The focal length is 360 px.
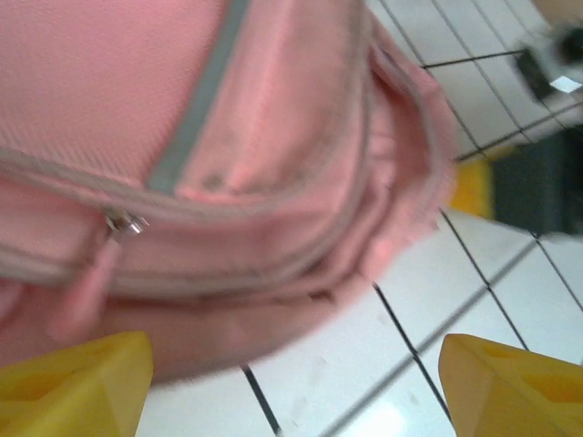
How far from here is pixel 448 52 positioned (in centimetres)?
39.7

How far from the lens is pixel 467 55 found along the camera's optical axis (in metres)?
0.416

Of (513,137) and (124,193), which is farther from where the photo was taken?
(513,137)

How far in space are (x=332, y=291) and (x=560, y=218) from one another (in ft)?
0.487

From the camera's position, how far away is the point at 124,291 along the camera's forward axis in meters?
0.116

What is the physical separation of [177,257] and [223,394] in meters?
0.084

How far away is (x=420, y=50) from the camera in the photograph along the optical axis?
37.2cm

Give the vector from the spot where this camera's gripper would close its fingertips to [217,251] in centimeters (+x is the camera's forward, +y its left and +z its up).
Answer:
(3.7, 2.8, 2.3)

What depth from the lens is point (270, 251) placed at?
0.451ft

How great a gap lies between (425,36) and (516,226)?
27.5cm

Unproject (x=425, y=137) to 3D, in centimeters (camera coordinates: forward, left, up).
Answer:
(20.3, -7.7, 4.7)

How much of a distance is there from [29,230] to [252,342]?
0.079m

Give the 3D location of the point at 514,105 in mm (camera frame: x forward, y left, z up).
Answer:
(421, -265, 136)

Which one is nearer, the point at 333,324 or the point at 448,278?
the point at 333,324

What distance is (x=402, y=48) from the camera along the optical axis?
357mm

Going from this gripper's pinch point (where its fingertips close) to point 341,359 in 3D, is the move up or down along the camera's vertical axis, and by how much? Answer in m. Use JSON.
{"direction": "down", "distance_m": 0.044}

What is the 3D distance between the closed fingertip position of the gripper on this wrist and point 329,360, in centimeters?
11.7

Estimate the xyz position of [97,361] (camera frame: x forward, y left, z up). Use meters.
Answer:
(0.073, 0.039, -0.029)

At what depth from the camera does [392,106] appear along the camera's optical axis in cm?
21.9

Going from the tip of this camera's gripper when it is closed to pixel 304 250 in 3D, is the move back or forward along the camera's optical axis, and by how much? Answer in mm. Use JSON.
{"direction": "forward", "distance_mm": 50}

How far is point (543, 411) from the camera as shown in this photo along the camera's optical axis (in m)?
0.059

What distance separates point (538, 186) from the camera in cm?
19.5

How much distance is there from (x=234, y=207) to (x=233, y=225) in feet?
0.061

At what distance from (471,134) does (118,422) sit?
0.376 metres

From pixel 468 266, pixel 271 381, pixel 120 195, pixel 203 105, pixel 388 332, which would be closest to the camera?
pixel 120 195

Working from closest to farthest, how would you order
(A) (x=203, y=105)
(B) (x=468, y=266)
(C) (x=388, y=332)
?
(A) (x=203, y=105) → (C) (x=388, y=332) → (B) (x=468, y=266)

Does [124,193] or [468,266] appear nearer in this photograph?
[124,193]
